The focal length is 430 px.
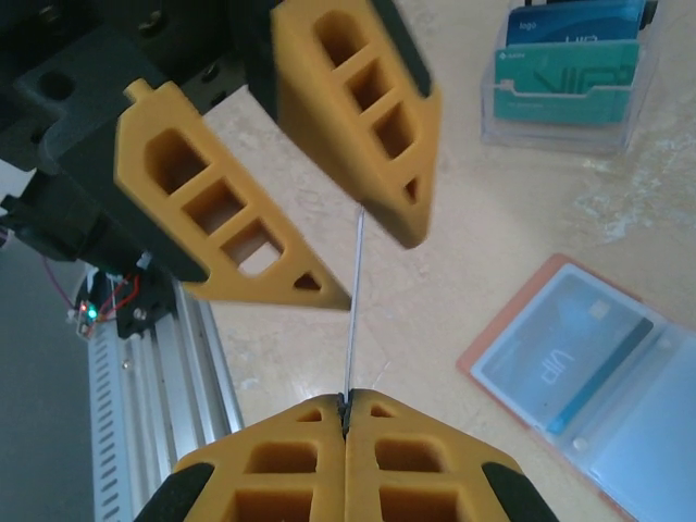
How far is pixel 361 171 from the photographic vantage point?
10.6 centimetres

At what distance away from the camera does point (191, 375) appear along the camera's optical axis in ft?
1.269

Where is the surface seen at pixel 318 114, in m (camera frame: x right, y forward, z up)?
(-0.007, 0.105, 0.035)

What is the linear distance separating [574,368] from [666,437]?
0.052 meters

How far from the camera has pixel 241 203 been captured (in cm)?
9.4

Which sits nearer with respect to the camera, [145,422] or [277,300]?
[277,300]

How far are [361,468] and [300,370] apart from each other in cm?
28.4

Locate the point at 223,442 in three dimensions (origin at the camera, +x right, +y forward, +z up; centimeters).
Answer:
(-2.0, 7.0, -3.0)

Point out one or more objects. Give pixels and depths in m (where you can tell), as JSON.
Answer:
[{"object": "clear stand", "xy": [566, 125]}, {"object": "teal credit card", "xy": [566, 82], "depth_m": 0.310}, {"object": "card holder", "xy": [566, 375], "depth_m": 0.250}]

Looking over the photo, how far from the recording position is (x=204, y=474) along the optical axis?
0.060 m

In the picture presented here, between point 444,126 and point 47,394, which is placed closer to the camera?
point 444,126

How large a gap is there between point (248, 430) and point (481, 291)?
255 mm

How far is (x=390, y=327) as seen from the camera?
0.320m

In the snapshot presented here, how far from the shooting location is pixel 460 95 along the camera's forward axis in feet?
1.301

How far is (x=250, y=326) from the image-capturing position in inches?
14.95

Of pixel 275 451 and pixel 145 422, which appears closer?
pixel 275 451

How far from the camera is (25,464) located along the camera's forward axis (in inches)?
16.73
